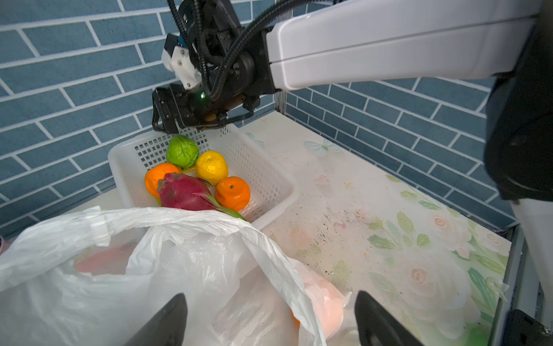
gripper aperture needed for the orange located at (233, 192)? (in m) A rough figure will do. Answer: roughly 0.08 m
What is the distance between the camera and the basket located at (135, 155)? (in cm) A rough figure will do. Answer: 44 cm, roughly.
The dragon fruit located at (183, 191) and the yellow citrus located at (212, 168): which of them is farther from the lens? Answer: The yellow citrus is further away.
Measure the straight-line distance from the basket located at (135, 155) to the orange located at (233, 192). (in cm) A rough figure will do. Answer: It's about 24 cm.
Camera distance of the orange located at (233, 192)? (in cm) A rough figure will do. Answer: The camera is 41 cm from the orange located at (233, 192).
